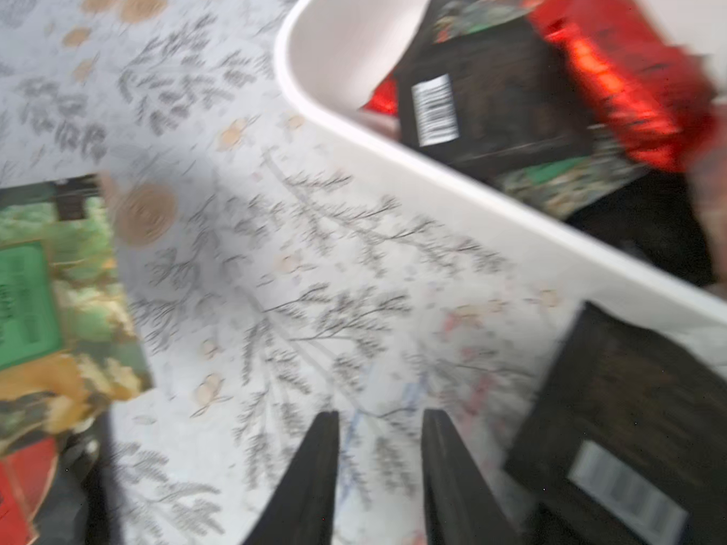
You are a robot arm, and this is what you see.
Would you need to add to the black barcode packet at (x=637, y=450)'s x-coordinate to reach the centre's x? no
If you push the barcode sachet at (x=605, y=477) sideways from its left side, as seen from the camera, does it move away from the gripper or toward the gripper? away from the gripper
Which border of the image, left or right, is nearer to the barcode sachet at (x=605, y=477)? right
Which of right or left would make the claim 'the black barcode packet at (x=637, y=450) isn't on the gripper's ___' a lie, judging by the camera view? right
